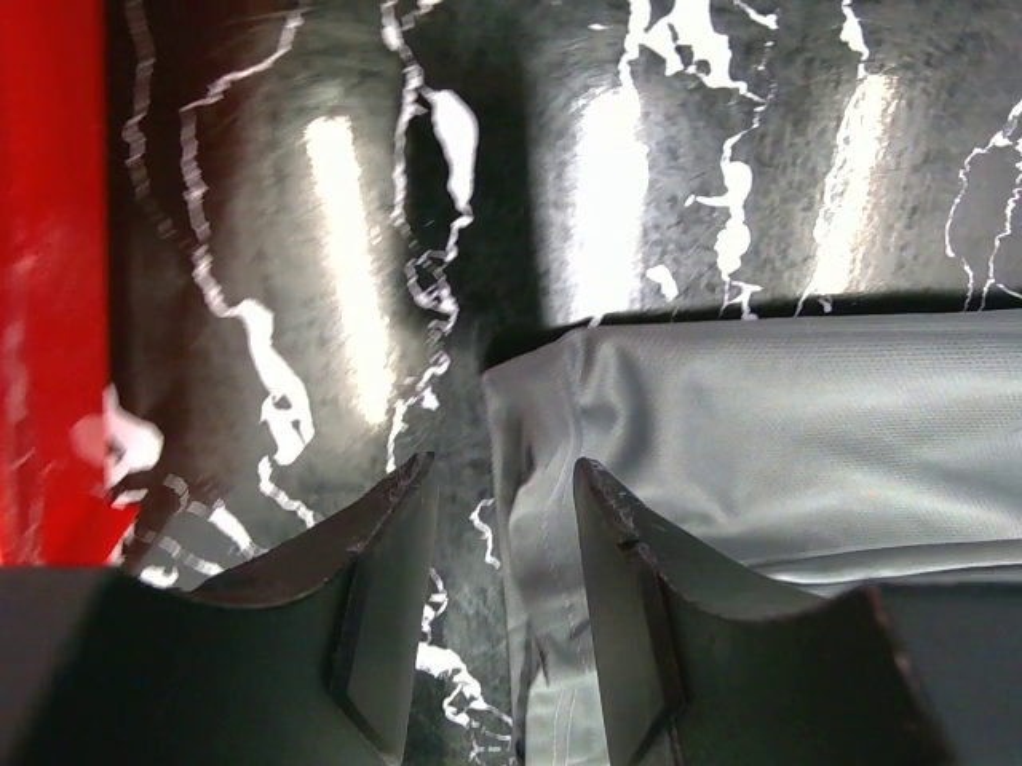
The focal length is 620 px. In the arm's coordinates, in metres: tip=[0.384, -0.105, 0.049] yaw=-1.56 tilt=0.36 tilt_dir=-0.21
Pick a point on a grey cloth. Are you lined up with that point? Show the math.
Grey cloth: at (839, 454)
Spot straight below the gripper: (497, 398)
Offset right in the picture ≈ 0.107 m
Offset up in the picture ≈ -0.022 m
Picture right, in the arm's axes = (cos(yaw), sin(yaw)) = (cos(-1.56), sin(-1.56)) = (0.011, -1.000)
Picture up, in the arm's axes = (-sin(yaw), cos(yaw)) = (1.000, 0.011)
Move = offset right × picture right + offset up × picture up = 0.107 × (0.011, -1.000) + (-0.022) × (1.000, 0.011) = (-0.021, -0.107) m
Target = tip + move = (0.384, -0.105) + (-0.021, -0.107) = (0.363, -0.212) m
Distance to move = √((-0.021)² + (-0.107)²) = 0.109 m
Lined up (within 0.02 m)? 0.109 ≥ 0.02, so no
